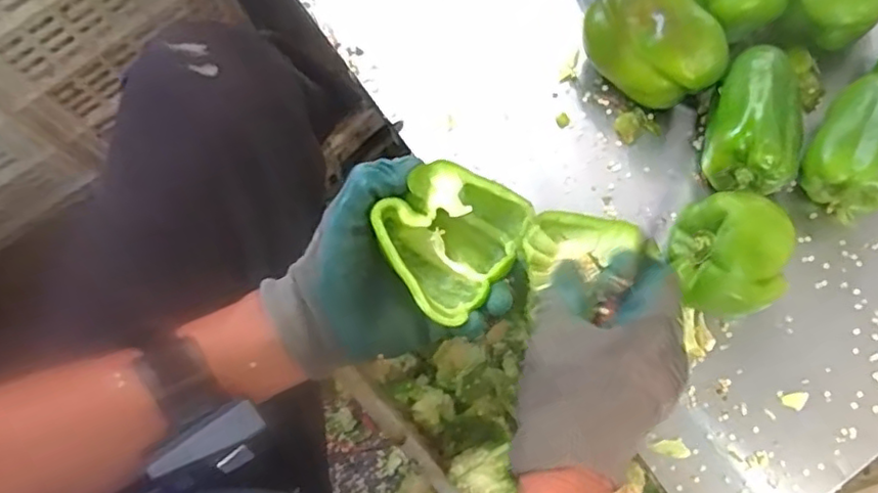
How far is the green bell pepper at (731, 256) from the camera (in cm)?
47.0
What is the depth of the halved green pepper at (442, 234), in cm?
43.8
